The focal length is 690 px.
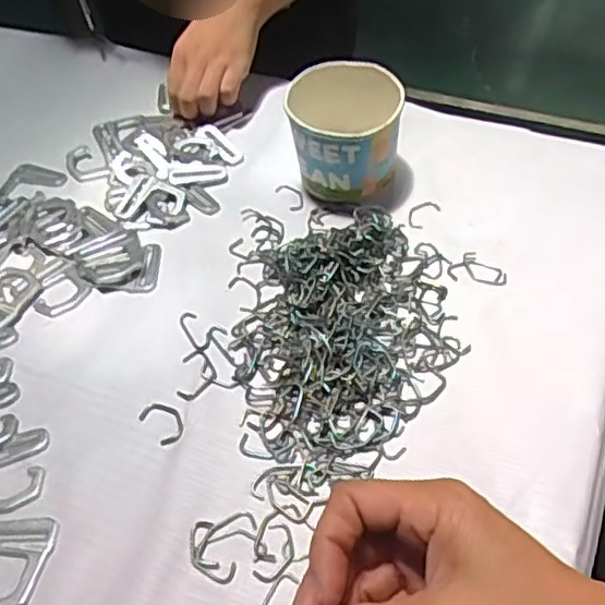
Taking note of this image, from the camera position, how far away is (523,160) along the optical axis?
0.584 metres

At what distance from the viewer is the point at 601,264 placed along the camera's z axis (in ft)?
1.696

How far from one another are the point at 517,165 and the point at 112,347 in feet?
1.172

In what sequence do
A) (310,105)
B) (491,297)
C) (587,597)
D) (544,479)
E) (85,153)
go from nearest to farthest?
(587,597), (544,479), (491,297), (310,105), (85,153)

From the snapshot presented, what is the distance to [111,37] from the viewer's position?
760mm

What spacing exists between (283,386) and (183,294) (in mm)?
116

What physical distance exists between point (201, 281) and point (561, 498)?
29.0cm

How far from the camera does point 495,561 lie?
226 mm

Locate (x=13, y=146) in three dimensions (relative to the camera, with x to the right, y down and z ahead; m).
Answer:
(-0.261, -0.141, 0.656)

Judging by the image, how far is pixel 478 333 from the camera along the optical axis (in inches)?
18.20

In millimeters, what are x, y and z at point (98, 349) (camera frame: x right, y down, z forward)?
(-138, 32, 481)

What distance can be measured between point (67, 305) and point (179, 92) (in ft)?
0.746

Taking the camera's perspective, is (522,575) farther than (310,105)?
No

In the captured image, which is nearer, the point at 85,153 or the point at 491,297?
the point at 491,297

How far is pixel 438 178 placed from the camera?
0.570 metres

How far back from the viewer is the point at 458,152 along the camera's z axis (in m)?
0.590

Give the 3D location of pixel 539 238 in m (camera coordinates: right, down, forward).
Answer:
(0.186, -0.051, 0.534)

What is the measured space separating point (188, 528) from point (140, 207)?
11.08 inches

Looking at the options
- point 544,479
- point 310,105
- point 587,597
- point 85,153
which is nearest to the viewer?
point 587,597

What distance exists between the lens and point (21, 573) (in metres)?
0.377

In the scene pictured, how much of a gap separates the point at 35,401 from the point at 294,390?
0.167 meters

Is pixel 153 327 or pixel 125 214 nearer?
pixel 153 327

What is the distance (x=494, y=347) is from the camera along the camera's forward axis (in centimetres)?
45.6
